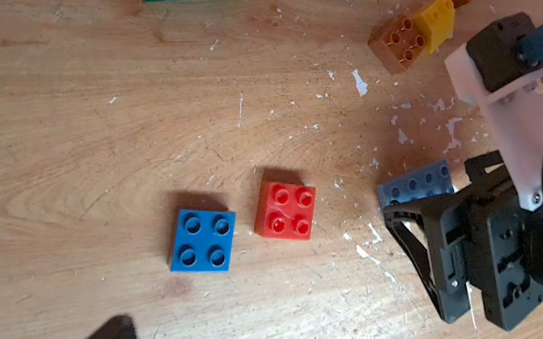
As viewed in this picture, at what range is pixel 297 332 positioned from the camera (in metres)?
0.309

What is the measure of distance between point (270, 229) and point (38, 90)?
0.486ft

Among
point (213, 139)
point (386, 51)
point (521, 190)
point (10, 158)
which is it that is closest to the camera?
point (521, 190)

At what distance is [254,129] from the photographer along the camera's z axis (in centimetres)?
29.9

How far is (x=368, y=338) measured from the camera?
1.067ft

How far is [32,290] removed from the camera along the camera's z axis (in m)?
0.266

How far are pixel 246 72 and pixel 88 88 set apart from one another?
0.302ft

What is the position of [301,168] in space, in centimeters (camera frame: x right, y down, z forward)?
(2.3, -0.2, 30.8)

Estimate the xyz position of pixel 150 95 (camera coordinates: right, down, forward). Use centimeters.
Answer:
(-7.1, -4.4, 28.0)

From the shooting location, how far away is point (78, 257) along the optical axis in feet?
0.890

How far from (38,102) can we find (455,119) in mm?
293

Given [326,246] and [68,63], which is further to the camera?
[326,246]

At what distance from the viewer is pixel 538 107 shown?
0.701ft

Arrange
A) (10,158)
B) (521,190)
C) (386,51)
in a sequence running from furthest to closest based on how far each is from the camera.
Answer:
1. (386,51)
2. (10,158)
3. (521,190)

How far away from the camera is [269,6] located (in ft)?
0.986

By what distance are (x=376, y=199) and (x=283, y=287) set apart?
8.7 cm

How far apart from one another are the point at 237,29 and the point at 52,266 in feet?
0.535

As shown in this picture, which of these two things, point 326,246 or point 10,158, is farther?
point 326,246

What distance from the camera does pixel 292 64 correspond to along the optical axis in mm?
306

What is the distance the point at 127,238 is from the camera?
27.8cm

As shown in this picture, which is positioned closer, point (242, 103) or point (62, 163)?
point (62, 163)

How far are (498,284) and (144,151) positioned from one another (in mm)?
211

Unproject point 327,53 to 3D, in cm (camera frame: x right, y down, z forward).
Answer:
(4.2, -8.1, 31.3)
